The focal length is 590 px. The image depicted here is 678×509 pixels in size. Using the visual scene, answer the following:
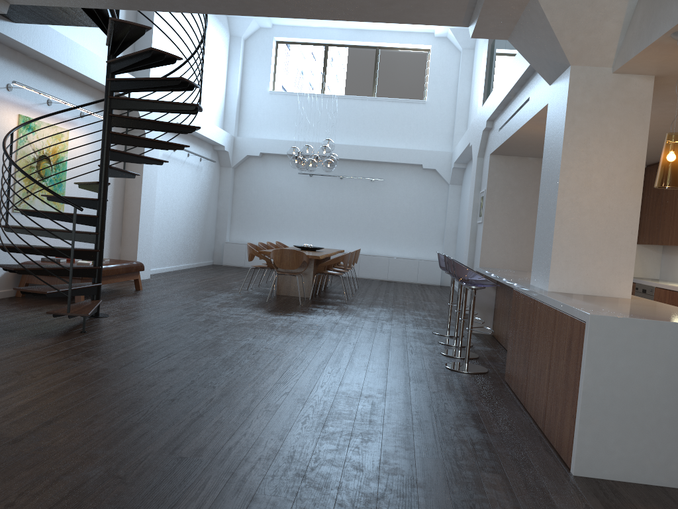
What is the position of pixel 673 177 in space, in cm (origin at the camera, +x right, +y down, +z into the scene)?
(195, -45, 342)

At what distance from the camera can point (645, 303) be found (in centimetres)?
402

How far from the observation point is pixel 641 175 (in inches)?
170

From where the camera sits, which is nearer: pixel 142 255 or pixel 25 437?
pixel 25 437

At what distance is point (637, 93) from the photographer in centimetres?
430

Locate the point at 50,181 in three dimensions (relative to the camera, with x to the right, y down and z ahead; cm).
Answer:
(-391, -98, 796)

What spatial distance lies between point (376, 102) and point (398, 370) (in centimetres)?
1111

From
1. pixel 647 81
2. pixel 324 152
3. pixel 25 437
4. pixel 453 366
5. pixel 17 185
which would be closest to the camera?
pixel 25 437

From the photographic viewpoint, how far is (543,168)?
4.92 metres

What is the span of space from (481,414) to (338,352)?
1908mm

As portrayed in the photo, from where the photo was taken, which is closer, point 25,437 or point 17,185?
point 25,437

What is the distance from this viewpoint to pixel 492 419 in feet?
13.0

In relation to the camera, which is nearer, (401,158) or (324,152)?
(324,152)

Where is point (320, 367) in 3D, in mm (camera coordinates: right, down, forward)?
(-161, 966, 5022)

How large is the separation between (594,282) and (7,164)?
21.7 ft

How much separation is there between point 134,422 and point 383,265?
11671mm

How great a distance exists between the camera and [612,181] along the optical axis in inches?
171

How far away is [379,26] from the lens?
1472 cm

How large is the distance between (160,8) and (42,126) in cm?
342

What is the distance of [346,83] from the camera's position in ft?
50.8

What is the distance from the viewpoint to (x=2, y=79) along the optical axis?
6.86 metres

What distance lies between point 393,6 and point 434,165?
402 inches

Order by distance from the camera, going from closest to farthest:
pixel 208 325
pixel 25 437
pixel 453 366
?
pixel 25 437, pixel 453 366, pixel 208 325
